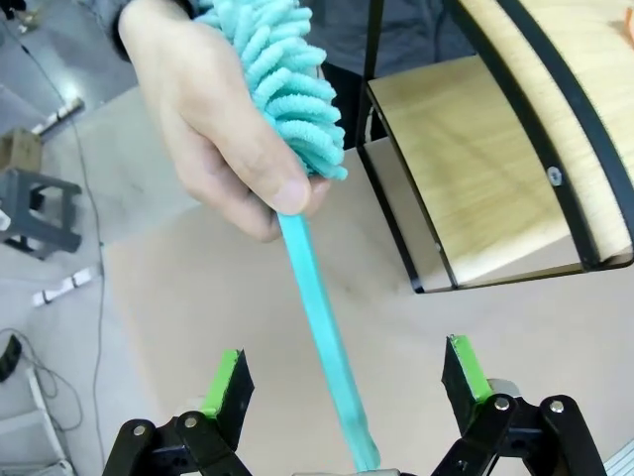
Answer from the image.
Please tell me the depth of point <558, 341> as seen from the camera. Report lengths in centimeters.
Its depth is about 41.3 centimeters.
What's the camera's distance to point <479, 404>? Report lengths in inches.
Depth: 3.7 inches.
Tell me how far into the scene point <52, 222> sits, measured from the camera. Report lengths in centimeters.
The depth is 140.1 centimeters.
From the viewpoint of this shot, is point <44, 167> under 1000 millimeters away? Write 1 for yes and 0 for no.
0
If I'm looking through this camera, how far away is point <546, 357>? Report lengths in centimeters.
Depth: 41.1 centimeters.
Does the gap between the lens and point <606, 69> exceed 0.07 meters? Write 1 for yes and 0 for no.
1
